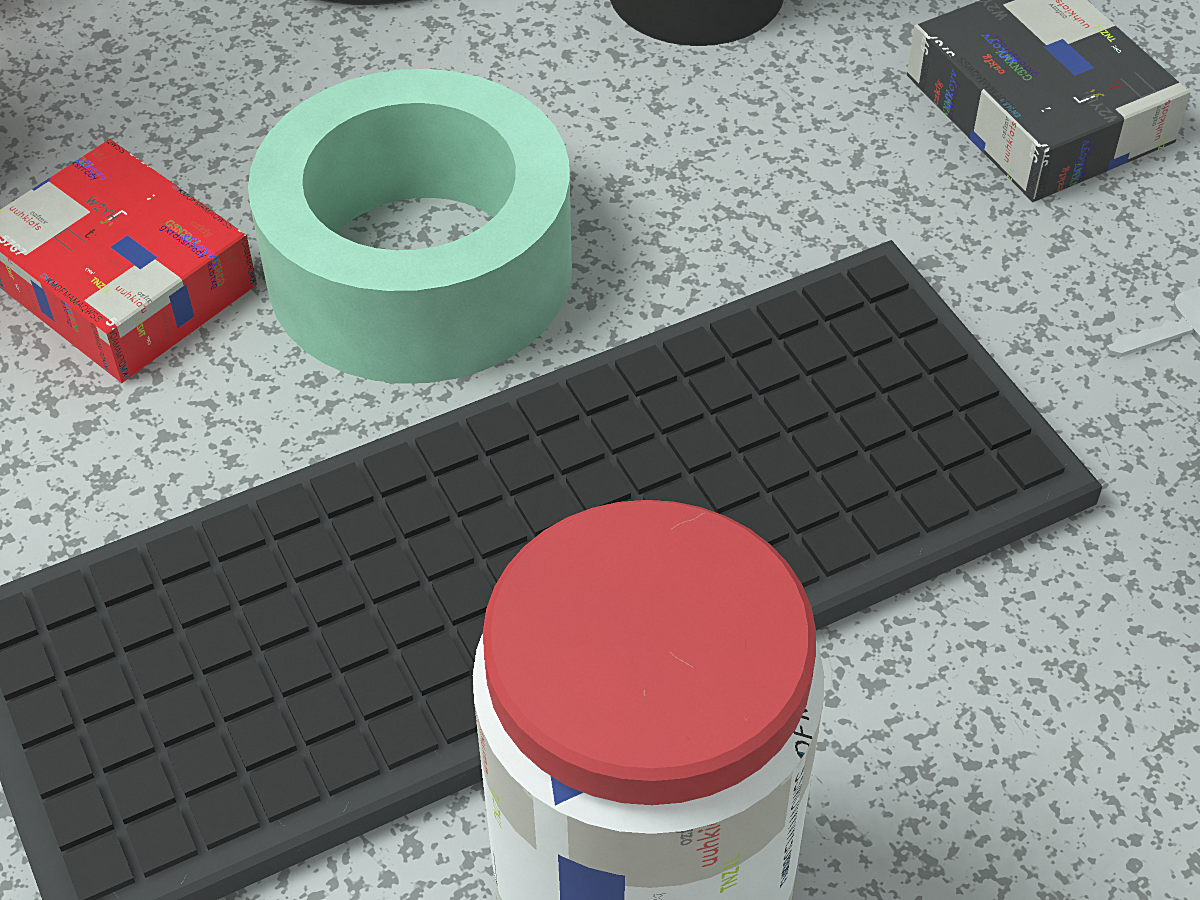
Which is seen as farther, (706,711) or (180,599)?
(180,599)

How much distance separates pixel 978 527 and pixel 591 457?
0.129m

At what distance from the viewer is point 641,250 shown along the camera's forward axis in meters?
0.724

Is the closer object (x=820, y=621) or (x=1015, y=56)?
(x=820, y=621)

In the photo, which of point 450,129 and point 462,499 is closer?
point 462,499

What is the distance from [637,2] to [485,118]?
127mm

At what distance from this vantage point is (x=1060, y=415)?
67.2 cm

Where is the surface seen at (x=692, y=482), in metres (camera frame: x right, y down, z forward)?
(0.031, 0.011, 0.637)

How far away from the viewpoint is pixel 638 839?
16.95 inches

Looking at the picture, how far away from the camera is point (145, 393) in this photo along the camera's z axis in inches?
26.82

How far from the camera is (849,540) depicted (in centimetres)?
61.8

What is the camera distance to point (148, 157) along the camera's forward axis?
0.758m

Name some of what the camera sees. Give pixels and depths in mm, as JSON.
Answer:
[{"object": "keyboard", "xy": [387, 555], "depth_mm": 615}]

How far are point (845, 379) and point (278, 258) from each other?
0.658 ft

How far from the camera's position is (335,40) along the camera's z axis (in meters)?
0.802

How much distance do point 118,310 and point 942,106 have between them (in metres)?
0.334

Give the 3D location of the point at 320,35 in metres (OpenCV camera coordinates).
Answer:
(-0.117, -0.174, 0.804)

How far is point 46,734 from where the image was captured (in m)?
0.575
